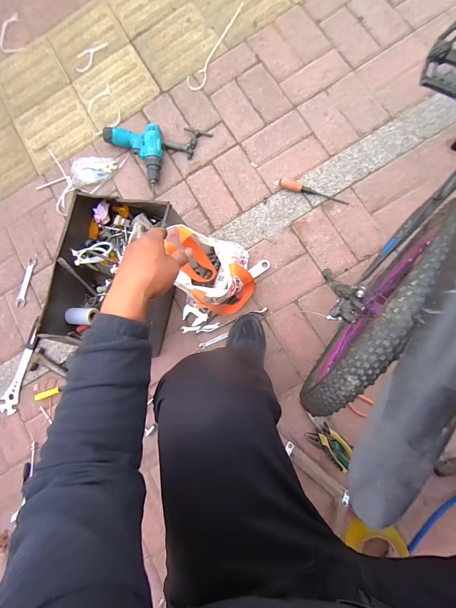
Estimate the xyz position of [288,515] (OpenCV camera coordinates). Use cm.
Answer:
(6.9, 24.3, 32.8)

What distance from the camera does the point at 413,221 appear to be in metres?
0.438

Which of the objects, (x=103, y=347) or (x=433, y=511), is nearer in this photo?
(x=103, y=347)

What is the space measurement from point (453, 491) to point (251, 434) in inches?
25.78

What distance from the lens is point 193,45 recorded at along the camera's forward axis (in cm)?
90.0

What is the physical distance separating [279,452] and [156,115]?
999mm

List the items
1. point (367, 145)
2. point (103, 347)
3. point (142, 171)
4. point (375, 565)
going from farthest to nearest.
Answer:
point (142, 171) → point (367, 145) → point (375, 565) → point (103, 347)

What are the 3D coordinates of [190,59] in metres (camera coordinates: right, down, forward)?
(-0.117, -0.774, 0.902)

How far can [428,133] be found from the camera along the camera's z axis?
0.782 metres

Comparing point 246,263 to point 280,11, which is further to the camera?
point 280,11

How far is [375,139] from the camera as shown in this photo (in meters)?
0.805

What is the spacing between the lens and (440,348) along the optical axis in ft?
0.915

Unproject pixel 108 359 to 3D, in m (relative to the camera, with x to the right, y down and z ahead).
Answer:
(-0.137, 0.064, 0.328)

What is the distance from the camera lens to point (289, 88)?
0.859 m

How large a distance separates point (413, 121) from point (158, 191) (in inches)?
29.63

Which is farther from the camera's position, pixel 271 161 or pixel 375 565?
pixel 271 161

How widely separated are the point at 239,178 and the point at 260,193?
8.1 centimetres

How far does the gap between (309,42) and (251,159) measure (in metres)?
0.394

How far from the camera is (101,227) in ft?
2.692

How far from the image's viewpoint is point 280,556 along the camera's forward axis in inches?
12.34

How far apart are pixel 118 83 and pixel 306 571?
125.3 centimetres

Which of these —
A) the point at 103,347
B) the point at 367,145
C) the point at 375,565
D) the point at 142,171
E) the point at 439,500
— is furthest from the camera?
the point at 142,171

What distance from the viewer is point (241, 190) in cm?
85.0
